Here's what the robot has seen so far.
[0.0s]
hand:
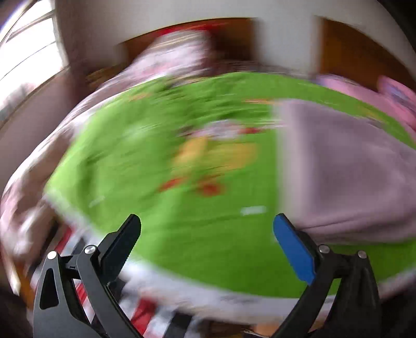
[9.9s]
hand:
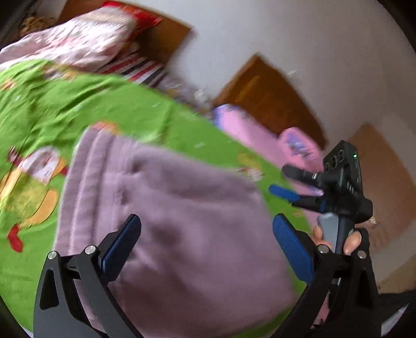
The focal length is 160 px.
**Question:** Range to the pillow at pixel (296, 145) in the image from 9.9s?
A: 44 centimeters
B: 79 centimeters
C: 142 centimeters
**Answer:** C

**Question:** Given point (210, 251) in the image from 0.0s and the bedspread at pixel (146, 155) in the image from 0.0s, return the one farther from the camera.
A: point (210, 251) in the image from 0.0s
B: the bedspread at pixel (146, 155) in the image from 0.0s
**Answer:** B

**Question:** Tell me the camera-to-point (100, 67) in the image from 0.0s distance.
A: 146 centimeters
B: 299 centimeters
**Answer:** A

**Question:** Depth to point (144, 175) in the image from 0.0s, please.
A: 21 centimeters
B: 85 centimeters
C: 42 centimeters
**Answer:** A

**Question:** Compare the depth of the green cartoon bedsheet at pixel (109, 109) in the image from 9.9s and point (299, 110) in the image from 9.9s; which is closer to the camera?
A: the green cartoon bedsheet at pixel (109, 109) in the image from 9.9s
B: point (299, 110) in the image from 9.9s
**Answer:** A

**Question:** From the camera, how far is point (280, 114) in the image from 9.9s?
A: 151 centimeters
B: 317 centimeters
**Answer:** A

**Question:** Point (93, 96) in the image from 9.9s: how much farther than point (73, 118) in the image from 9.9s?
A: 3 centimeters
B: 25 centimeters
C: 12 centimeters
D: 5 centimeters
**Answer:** D

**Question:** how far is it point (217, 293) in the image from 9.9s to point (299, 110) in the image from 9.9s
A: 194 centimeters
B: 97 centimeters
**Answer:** A

